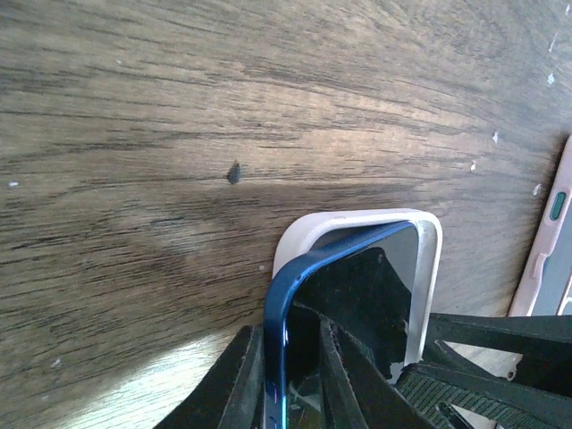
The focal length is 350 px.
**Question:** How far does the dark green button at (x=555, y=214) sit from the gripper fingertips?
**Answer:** 22.3 centimeters.

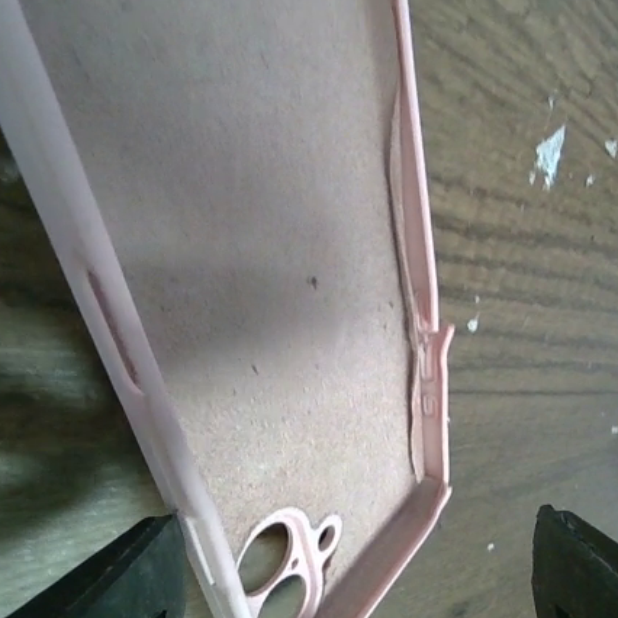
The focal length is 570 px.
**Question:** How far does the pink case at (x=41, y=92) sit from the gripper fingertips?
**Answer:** 8.3 centimeters.

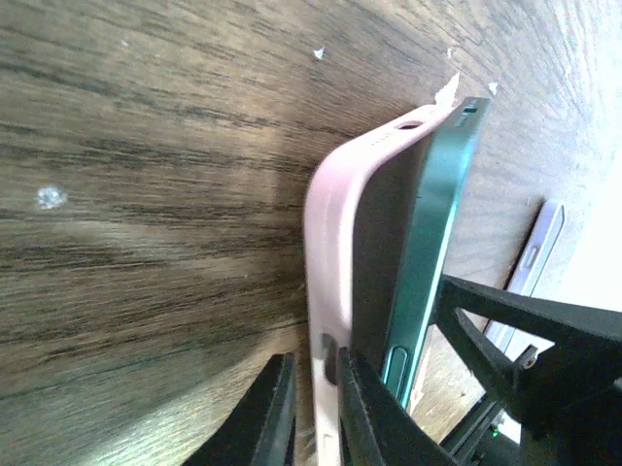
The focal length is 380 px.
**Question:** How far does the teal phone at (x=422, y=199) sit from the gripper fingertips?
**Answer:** 5.1 centimeters.

